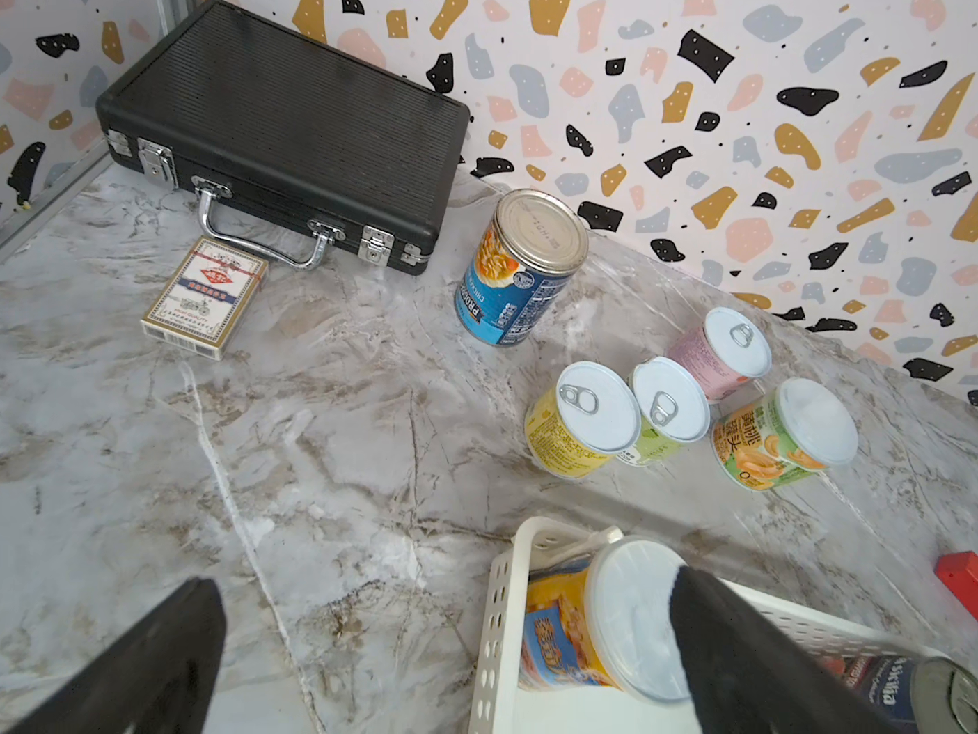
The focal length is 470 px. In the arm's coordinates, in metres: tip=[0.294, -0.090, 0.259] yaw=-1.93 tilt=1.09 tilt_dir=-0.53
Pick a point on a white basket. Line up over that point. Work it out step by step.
White basket: at (509, 709)
Going straight down, the gripper lands at: (323, 648)
Offset right in the image: about 0.087 m
Offset up in the image: about -0.026 m
Image right, in the arm's axes = (cos(yaw), sin(yaw)) = (cos(-1.93), sin(-1.93)) = (-0.352, -0.936)
Image up, in the arm's axes = (-sin(yaw), cos(yaw)) = (0.936, -0.352)
Move = offset right * image right + offset up * image up = 0.087 * (-0.352, -0.936) + (-0.026) * (0.936, -0.352) = (-0.055, -0.072) m
New position = tip + move = (0.294, -0.090) + (-0.055, -0.072) = (0.239, -0.162) m
Distance to move = sqrt((-0.055)^2 + (-0.072)^2) = 0.091 m
Lined up to begin with (within 0.02 m)? 0.091 >= 0.02, so no
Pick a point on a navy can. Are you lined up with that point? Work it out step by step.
Navy can: at (537, 241)
Going straight down, the gripper lands at: (323, 648)
Offset right in the image: about 0.121 m
Offset up in the image: about 0.256 m
Image right, in the arm's axes = (cos(yaw), sin(yaw)) = (cos(-1.93), sin(-1.93)) = (-0.352, -0.936)
Image up, in the arm's axes = (-sin(yaw), cos(yaw)) = (0.936, -0.352)
Move = offset right * image right + offset up * image up = 0.121 * (-0.352, -0.936) + 0.256 * (0.936, -0.352) = (0.197, -0.203) m
New position = tip + move = (0.294, -0.090) + (0.197, -0.203) = (0.491, -0.293) m
Distance to move = sqrt(0.197^2 + (-0.203)^2) = 0.283 m
Lined up (within 0.02 m)? 0.283 >= 0.02, so no
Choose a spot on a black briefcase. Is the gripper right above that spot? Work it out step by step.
Black briefcase: at (258, 120)
Going straight down, the gripper lands at: (323, 648)
Offset right in the image: about -0.117 m
Offset up in the image: about 0.371 m
Image right, in the arm's axes = (cos(yaw), sin(yaw)) = (cos(-1.93), sin(-1.93)) = (-0.352, -0.936)
Image up, in the arm's axes = (-sin(yaw), cos(yaw)) = (0.936, -0.352)
Move = offset right * image right + offset up * image up = -0.117 * (-0.352, -0.936) + 0.371 * (0.936, -0.352) = (0.388, -0.021) m
New position = tip + move = (0.294, -0.090) + (0.388, -0.021) = (0.682, -0.111) m
Distance to move = sqrt(0.388^2 + (-0.021)^2) = 0.389 m
Lined up (within 0.02 m)? 0.389 >= 0.02, so no
